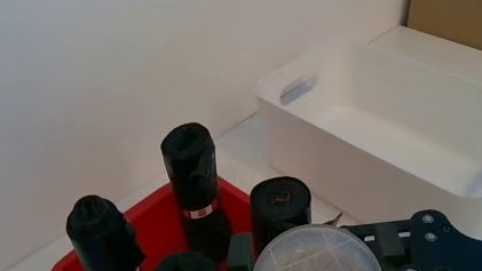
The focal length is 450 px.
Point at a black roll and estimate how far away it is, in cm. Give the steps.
Pixel: (279, 199)
Edges: (252, 216), (310, 212)
Size in the image = sqrt((310 - 252)^2 + (216 - 212)^2) = 58 px
Real size ≈ 4.2 cm
Distance = focal length * real size / size in the image = 450 * 4.2 / 58 = 32.6 cm
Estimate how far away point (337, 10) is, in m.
0.778
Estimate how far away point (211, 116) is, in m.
0.632
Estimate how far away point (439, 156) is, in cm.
61.2
